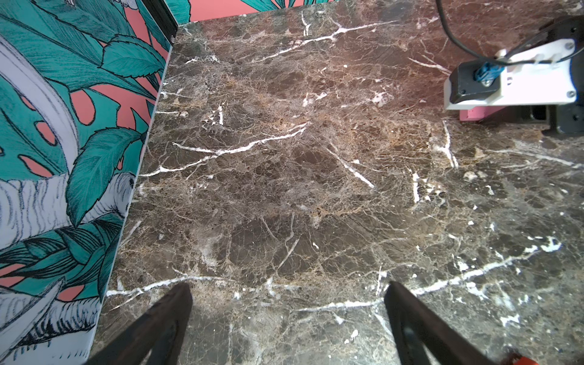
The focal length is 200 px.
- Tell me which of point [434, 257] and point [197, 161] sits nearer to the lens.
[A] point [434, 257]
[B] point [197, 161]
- A
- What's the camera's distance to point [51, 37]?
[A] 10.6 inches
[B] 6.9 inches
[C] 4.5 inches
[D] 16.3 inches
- A
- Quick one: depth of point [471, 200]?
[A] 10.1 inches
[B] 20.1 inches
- A
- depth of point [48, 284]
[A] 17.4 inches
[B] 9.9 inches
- B
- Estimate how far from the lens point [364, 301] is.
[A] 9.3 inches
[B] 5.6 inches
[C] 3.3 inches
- A
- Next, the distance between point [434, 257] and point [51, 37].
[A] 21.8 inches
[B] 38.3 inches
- A
